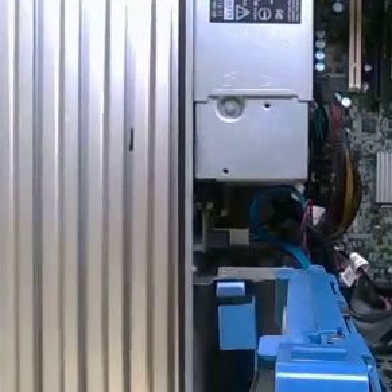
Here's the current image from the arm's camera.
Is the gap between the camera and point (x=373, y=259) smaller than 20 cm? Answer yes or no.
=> No
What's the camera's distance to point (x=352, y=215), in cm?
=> ~36.6 cm
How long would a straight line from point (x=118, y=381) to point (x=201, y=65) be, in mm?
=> ~300 mm
